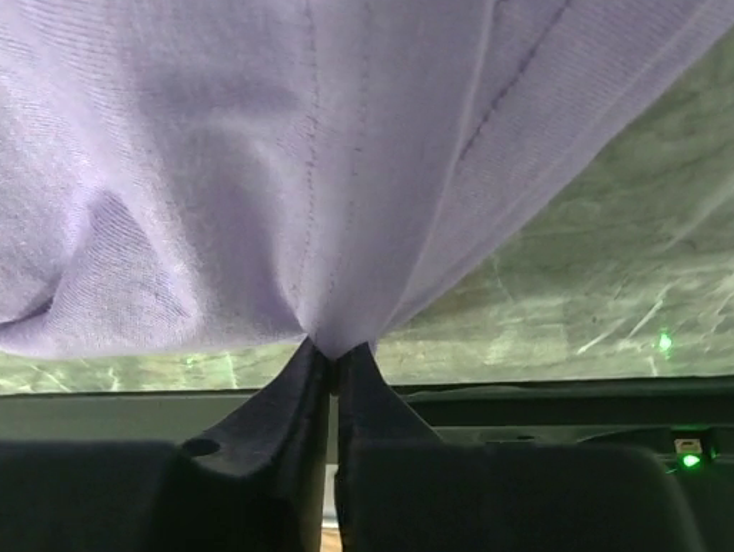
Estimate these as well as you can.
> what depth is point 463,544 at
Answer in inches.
1.2 in.
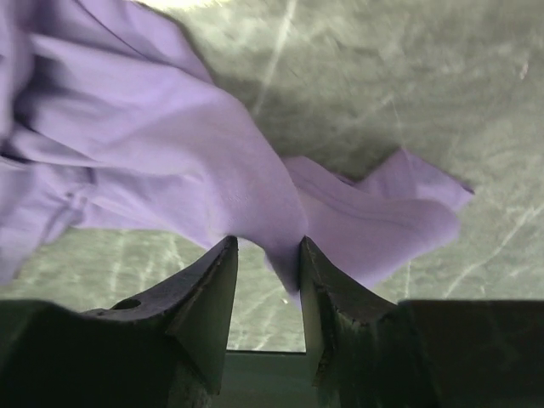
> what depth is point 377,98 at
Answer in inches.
9.0 in.
